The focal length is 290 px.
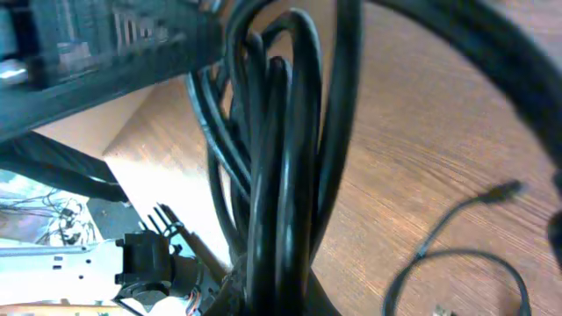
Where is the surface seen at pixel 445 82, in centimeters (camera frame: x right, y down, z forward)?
(26.6, -12.0, 45.0)

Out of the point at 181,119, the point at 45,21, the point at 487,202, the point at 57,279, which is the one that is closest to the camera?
the point at 45,21

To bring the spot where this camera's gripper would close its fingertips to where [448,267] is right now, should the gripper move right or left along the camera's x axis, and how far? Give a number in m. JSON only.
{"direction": "right", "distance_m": 0.209}

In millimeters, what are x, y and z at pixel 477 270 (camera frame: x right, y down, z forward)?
(235, 135, 334)

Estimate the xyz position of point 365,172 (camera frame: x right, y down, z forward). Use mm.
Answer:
(137, 24, 448)

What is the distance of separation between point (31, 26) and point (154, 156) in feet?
2.24

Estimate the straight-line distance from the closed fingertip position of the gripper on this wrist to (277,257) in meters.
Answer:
0.03

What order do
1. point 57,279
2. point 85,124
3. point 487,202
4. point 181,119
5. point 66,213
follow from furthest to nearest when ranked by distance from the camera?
point 66,213, point 85,124, point 181,119, point 487,202, point 57,279

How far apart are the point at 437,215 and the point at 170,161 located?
1.839 feet

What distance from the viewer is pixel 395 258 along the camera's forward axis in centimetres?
37.9

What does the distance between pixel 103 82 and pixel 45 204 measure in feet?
8.46

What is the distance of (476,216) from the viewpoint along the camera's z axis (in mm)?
357

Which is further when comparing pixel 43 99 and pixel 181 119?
pixel 181 119

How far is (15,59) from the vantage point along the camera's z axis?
80mm

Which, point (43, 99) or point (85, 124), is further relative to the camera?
point (85, 124)

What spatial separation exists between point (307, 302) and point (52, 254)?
375mm

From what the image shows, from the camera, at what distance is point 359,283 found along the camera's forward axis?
38.6 cm

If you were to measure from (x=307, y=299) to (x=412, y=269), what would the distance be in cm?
36.4

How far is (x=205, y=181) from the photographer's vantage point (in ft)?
1.97

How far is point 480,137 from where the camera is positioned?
0.39 metres

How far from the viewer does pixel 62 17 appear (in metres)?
0.08

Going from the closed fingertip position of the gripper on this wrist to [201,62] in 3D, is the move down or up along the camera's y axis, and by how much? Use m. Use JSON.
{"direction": "up", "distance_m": 0.070}

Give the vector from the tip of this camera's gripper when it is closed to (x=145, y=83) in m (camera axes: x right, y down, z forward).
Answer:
(-0.047, -0.061, 0.005)

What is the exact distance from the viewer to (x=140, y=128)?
804mm

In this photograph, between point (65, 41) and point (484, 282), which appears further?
point (484, 282)

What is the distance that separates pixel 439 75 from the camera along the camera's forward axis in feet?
1.51

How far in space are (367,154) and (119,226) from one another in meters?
1.81
